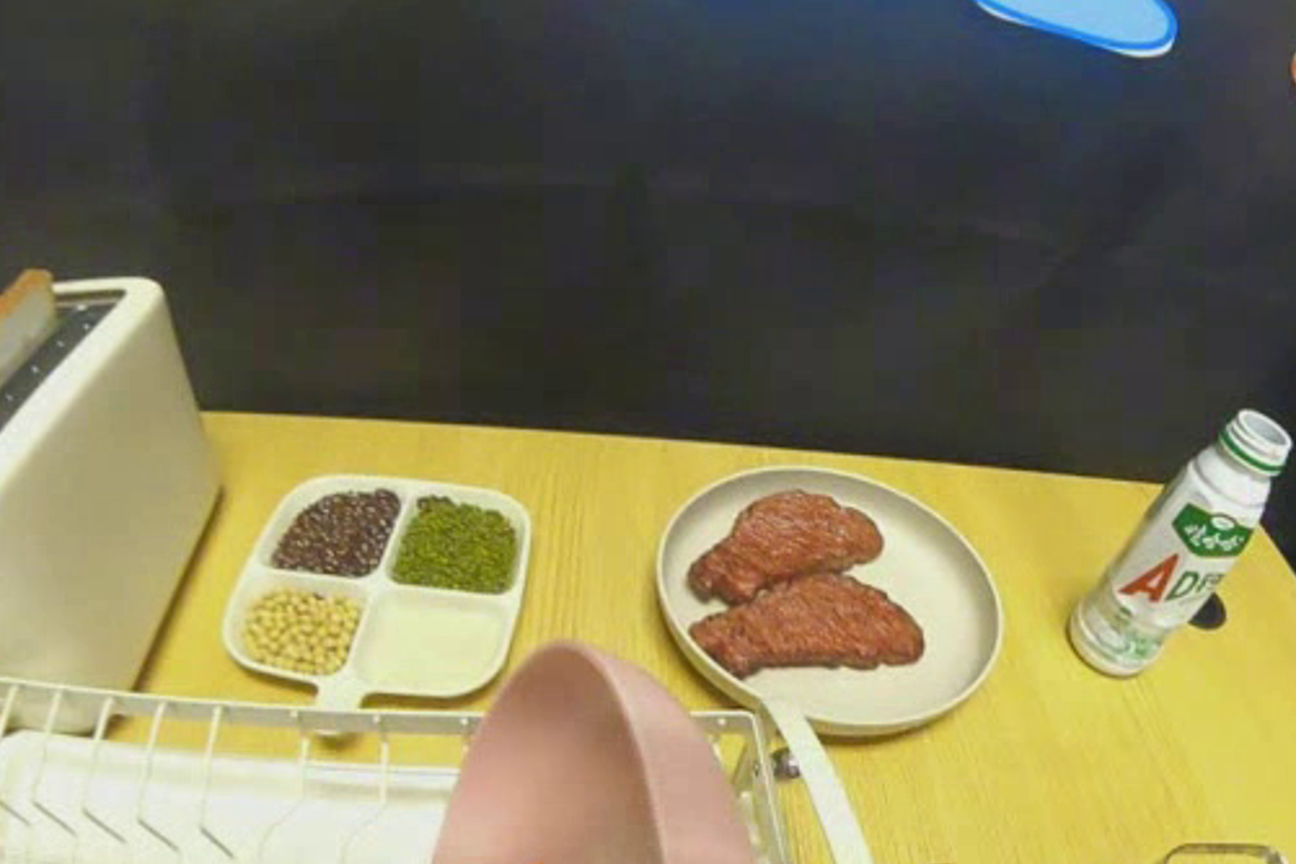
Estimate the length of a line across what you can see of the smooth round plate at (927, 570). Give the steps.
True size ≈ 20.6 cm
Edges: (664, 539), (994, 661)
Size in pixels = √((994 − 664)² + (661 − 539)²) = 352 px
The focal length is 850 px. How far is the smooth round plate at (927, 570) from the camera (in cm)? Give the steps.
Depth = focal length × true size / size in pixels = 850 × 20.6 / 352 = 49.7 cm
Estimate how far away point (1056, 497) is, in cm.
66.2
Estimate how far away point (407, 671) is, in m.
0.382
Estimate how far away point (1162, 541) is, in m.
0.432
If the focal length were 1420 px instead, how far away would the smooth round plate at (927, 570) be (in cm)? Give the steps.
Depth = focal length × true size / size in pixels = 1420 × 20.6 / 352 = 83.1 cm
